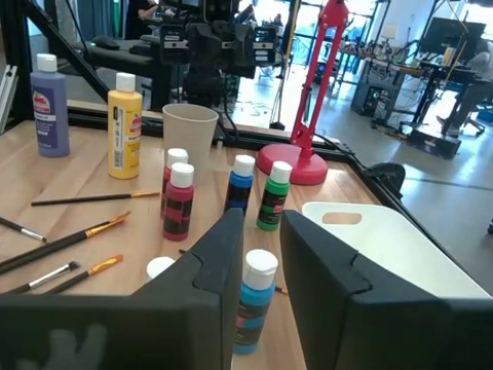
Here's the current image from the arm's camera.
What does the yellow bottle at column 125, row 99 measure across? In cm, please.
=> 4.5
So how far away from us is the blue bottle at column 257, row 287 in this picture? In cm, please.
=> 26.8
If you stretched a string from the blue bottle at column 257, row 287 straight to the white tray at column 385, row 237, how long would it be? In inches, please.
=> 9.5
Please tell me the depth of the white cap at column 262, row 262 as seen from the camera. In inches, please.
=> 10.5
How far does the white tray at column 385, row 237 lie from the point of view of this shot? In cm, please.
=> 43.1
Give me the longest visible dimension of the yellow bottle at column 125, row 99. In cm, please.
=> 16.3
